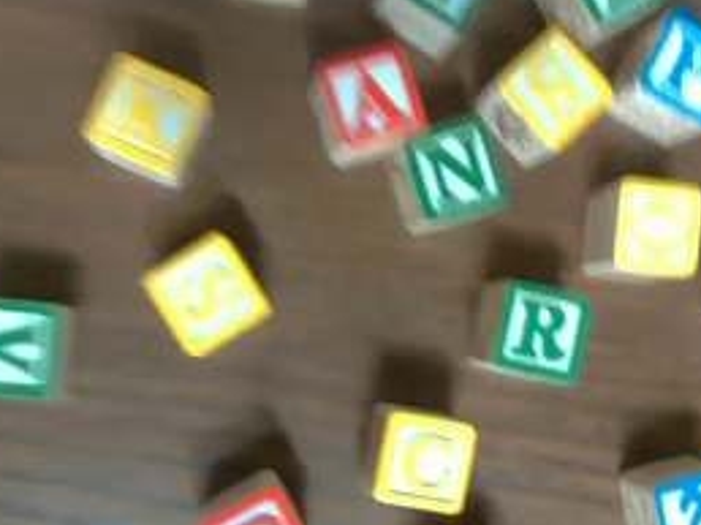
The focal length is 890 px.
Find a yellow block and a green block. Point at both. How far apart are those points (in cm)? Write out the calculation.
Yellow block: at (207, 295), depth: about 28.4 cm
Green block: at (14, 327), depth: about 27.7 cm
Offset across the image: about 6.1 cm
Depth offset = 28.4 - 27.7 = 0.7 cm
Distance = sqrt(offset across the image^2 + depth offset^2) = sqrt(6.1^2 + 0.7^2) = 6.1 cm
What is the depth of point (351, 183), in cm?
31.9
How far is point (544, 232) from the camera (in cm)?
32.5
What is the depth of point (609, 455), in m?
0.328
